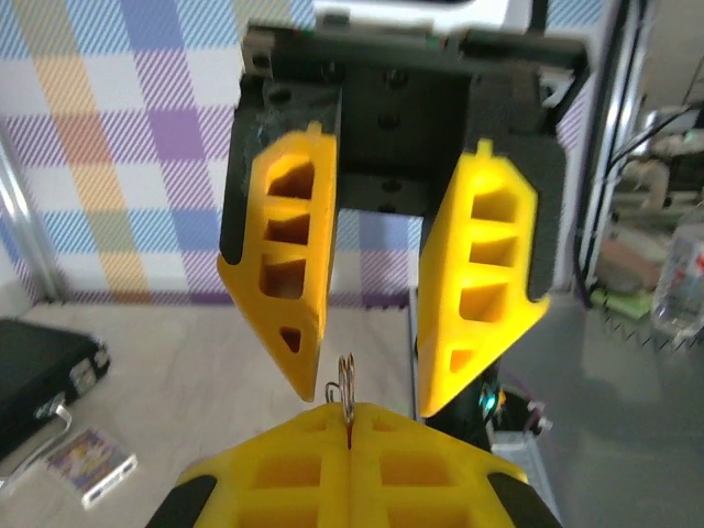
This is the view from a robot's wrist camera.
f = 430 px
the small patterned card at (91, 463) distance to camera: 470 millimetres
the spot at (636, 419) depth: 506 millimetres
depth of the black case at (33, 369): 542 millimetres
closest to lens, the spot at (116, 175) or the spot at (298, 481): the spot at (298, 481)
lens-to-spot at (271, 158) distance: 102 millimetres
